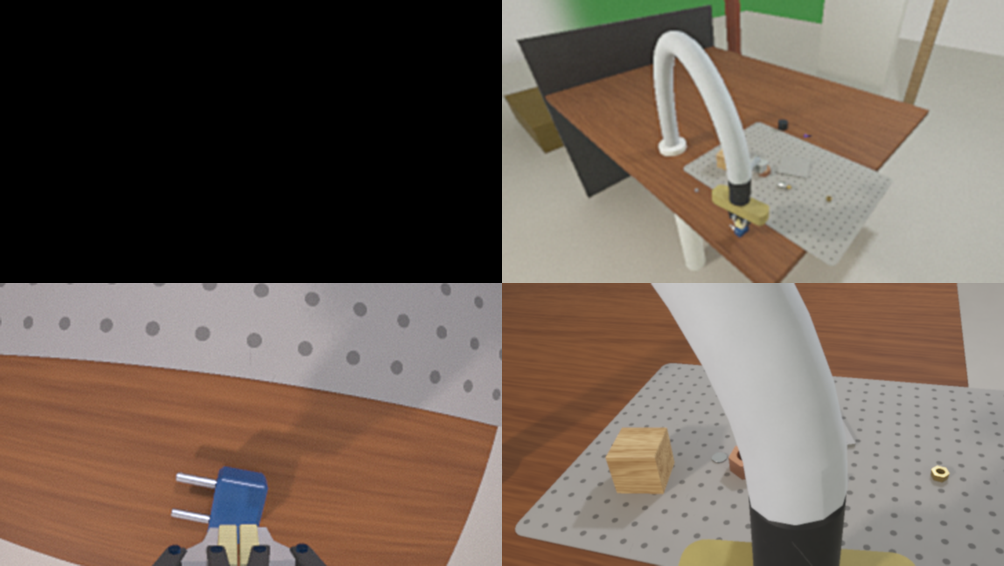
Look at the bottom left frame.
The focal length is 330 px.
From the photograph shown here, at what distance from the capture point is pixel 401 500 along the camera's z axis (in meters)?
0.17

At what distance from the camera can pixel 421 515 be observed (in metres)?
0.17

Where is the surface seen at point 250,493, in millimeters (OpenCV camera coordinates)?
(0, 30, 144)

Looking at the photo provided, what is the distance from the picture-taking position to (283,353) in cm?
14.8

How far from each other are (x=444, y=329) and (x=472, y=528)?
3.653ft

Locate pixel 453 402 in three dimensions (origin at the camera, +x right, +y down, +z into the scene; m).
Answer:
(0.107, -0.012, 0.155)

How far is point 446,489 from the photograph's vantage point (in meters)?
0.17

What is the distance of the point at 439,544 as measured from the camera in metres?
0.17

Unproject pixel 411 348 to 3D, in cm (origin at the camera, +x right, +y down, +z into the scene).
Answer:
(7.9, -3.8, 14.9)

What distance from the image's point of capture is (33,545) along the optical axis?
167 millimetres

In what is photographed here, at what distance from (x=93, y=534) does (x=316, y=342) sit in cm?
15.6

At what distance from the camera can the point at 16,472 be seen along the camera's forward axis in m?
0.16

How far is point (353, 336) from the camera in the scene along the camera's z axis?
0.15 metres

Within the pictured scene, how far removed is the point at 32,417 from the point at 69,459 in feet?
0.10

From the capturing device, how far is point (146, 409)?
6.01 inches
